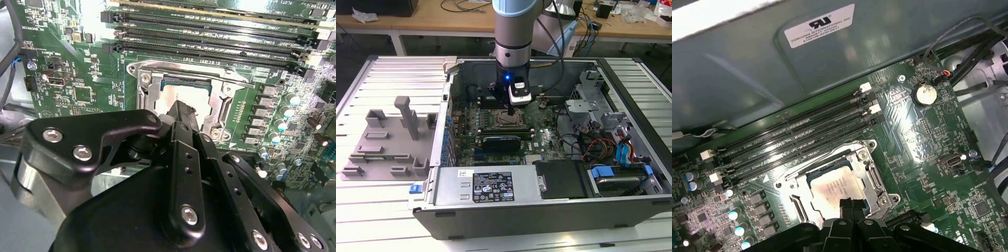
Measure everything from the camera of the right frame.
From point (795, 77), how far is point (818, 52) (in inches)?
1.15

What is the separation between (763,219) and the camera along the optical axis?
0.605 ft

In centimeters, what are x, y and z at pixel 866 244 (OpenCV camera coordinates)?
(1.2, 5.3, 9.5)

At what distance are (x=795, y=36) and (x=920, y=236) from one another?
10.9 centimetres

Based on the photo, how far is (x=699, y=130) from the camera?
0.544 ft

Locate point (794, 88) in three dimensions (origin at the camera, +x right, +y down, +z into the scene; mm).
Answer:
(-34, -30, 155)

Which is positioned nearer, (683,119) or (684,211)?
(683,119)

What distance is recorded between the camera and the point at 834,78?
0.577ft

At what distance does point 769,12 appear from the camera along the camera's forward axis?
0.067m

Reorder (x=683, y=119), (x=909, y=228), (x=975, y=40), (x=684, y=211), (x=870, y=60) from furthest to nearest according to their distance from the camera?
(x=975, y=40)
(x=684, y=211)
(x=870, y=60)
(x=683, y=119)
(x=909, y=228)

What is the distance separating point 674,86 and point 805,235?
89mm

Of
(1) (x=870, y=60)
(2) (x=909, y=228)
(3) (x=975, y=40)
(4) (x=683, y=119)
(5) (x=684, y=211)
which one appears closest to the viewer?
(2) (x=909, y=228)

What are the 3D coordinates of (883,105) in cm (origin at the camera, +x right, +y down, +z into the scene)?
(4.2, -2.2, 20.1)

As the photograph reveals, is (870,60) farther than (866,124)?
No

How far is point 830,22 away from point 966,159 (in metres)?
0.188

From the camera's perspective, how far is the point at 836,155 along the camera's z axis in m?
0.194

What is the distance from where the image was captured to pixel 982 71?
22.6cm

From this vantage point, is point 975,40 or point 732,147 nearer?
point 732,147

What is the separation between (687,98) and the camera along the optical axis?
0.343 feet

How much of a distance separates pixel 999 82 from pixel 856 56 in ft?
0.570

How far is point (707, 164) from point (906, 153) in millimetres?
178

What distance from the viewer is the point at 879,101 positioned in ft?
0.658

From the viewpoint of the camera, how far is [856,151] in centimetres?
19.2
